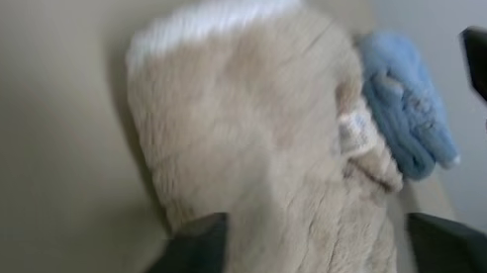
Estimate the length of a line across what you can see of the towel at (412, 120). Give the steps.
Real size ≈ 14.0 cm
Opposite edges: (375, 33), (433, 168)
Size in the image = √((433 - 375)² + (168 - 33)²) = 147 px
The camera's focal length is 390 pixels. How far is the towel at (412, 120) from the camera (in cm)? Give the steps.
Depth = focal length × real size / size in the image = 390 × 14.0 / 147 = 37.1 cm
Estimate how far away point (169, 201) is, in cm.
12.3
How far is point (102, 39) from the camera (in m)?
0.124
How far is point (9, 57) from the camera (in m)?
0.102
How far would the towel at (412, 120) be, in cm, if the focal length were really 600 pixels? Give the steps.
Depth = focal length × real size / size in the image = 600 × 14.0 / 147 = 57.1 cm
